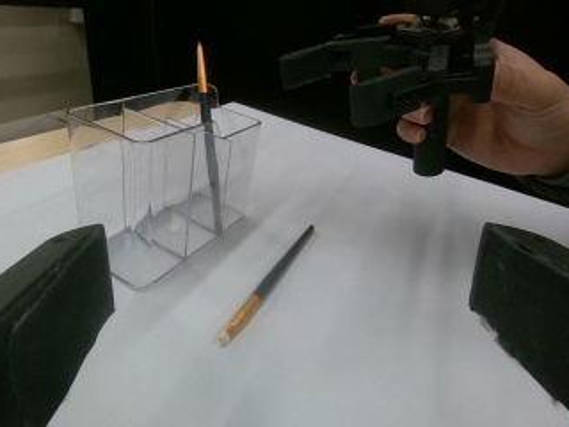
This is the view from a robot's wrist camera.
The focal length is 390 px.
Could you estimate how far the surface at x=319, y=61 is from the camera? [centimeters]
28.6 cm

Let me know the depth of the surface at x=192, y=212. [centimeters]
25.1 cm

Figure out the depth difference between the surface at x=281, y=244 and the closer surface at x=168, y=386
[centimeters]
12.3 cm

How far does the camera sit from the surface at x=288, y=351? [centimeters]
22.2 cm

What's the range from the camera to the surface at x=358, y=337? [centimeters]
24.2 cm

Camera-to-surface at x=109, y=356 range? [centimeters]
19.3 cm

